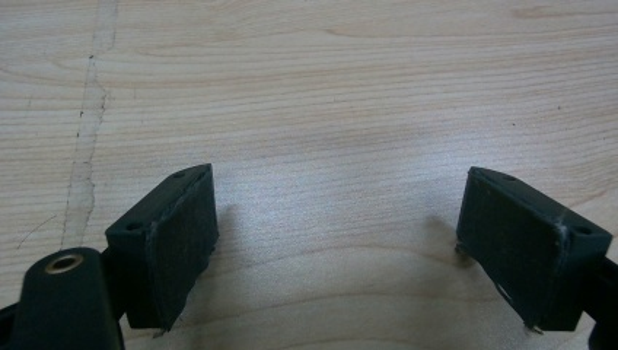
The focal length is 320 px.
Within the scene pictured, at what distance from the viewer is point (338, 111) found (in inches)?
6.31

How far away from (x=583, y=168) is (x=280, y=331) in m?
0.161

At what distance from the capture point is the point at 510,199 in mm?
80

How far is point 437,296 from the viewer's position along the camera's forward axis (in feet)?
0.418

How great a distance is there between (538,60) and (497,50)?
0.91 inches

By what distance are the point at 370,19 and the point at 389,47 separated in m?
0.023

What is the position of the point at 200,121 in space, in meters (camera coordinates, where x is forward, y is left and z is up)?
(0.156, 0.054, 0.026)

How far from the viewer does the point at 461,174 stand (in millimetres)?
149

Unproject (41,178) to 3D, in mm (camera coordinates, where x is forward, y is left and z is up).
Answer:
(142, 121, -1)

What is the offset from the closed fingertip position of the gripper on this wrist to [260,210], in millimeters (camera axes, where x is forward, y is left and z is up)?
(26, 31, -8)

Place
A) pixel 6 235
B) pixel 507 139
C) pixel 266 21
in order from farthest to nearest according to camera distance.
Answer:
pixel 266 21
pixel 507 139
pixel 6 235

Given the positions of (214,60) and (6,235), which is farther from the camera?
(214,60)

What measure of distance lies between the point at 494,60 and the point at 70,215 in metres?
0.227

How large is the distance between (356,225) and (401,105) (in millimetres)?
68

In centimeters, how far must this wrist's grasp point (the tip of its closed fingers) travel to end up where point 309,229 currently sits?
3.0

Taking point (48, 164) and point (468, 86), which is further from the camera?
point (468, 86)

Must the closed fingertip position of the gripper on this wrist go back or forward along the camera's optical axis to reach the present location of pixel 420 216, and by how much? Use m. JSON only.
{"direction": "forward", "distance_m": 0.027}

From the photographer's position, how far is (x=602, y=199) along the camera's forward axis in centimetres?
14.6

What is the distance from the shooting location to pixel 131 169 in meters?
0.145

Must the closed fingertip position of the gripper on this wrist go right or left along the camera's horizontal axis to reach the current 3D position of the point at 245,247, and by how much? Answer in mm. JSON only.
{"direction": "left", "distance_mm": 36}

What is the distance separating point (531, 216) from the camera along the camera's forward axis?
74 mm

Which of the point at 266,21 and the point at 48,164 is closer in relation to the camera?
the point at 48,164

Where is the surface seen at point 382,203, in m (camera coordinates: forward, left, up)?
(0.142, -0.033, -0.013)

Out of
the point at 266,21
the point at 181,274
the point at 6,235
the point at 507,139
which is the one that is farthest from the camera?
the point at 266,21

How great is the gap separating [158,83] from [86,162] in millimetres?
52

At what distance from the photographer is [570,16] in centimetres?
19.2

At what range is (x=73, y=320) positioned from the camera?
2.00 inches
